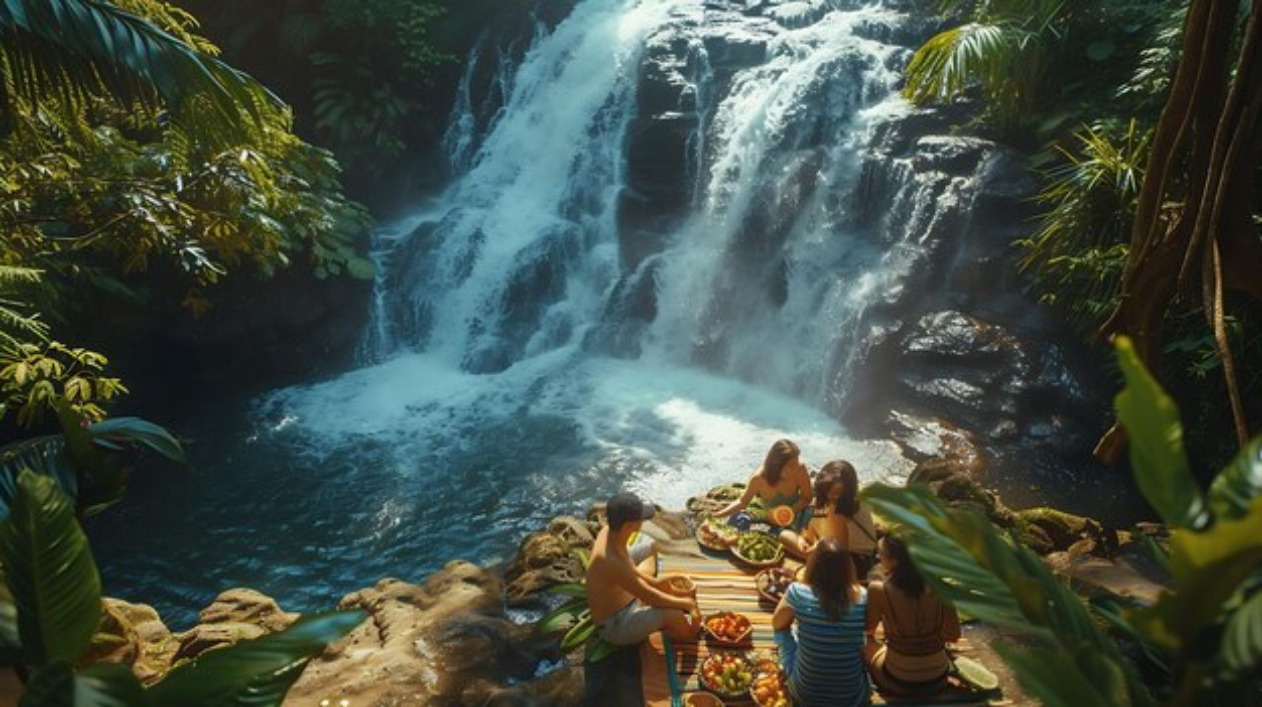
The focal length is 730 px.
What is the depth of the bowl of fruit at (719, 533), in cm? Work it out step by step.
Opposite edges: (696, 528), (734, 544)
Physical size ≈ 32.6 cm
Size in pixels = √((734 − 696)² + (544 − 528)²) = 41 px
Depth = focal length × physical size / size in pixels = 730 × 32.6 / 41 = 580.4 cm
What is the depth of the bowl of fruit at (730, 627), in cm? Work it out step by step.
Opposite edges: (703, 629), (752, 629)
Physical size ≈ 30.4 cm
Size in pixels = 752 − 703 = 49 px
Depth = focal length × physical size / size in pixels = 730 × 30.4 / 49 = 452.9 cm
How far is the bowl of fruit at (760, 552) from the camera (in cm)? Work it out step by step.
Opposite edges: (730, 549), (784, 549)
Physical size ≈ 40.9 cm
Size in pixels = 784 − 730 = 54 px
Depth = focal length × physical size / size in pixels = 730 × 40.9 / 54 = 552.9 cm
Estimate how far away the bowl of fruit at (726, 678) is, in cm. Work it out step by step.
Opposite edges: (699, 675), (753, 675)
Physical size ≈ 30.0 cm
Size in pixels = 753 − 699 = 54 px
Depth = focal length × physical size / size in pixels = 730 × 30.0 / 54 = 405.6 cm
